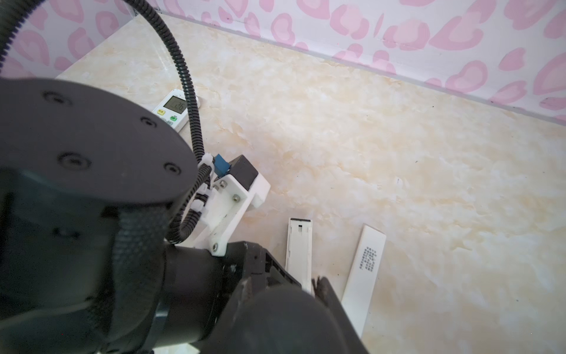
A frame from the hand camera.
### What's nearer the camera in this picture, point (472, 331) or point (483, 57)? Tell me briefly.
Point (472, 331).

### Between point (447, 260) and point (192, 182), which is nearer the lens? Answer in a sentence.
It looks like point (192, 182) is nearer.

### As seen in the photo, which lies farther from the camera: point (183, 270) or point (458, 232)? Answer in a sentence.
Point (458, 232) lies farther out.

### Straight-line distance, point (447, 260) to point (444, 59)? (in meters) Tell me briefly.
About 0.341 meters apart.

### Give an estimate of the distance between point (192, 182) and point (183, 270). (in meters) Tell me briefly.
About 0.076 meters apart.

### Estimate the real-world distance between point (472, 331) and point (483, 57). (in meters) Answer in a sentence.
The distance is about 0.403 meters.

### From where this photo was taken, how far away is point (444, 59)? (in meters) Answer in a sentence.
I'd say 0.369 meters.

